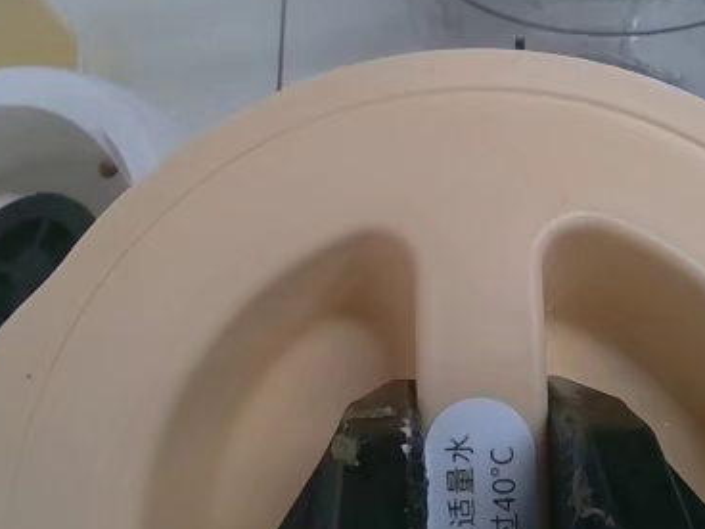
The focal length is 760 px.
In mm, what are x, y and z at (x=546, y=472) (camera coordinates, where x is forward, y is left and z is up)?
(83, -22, -24)

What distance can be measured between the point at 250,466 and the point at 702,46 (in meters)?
0.126

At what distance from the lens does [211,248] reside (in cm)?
10.4

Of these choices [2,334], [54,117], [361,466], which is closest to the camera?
[361,466]

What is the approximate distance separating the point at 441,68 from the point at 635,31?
0.066 metres

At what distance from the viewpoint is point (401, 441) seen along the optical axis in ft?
0.264

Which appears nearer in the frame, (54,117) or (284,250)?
(284,250)

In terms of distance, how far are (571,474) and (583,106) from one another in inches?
2.16

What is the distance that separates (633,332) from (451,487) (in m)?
0.042

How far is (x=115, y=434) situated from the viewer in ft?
0.314

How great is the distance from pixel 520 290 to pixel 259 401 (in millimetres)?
42

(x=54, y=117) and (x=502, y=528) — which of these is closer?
(x=502, y=528)

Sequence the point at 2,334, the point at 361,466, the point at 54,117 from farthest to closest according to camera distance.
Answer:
the point at 54,117 > the point at 2,334 > the point at 361,466

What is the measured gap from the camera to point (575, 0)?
0.152 m

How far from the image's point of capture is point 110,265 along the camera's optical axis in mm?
104

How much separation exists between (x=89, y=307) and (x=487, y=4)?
0.109 metres

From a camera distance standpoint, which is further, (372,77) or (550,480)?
(372,77)

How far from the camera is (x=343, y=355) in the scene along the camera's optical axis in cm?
11.1

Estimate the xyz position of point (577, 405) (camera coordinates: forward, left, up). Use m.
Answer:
(0.086, -0.026, -0.017)

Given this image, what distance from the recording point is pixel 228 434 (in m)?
0.108

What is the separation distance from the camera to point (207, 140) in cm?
11.0

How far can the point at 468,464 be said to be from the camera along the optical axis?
0.083 meters

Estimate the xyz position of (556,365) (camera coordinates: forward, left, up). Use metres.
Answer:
(0.110, -0.030, -0.015)
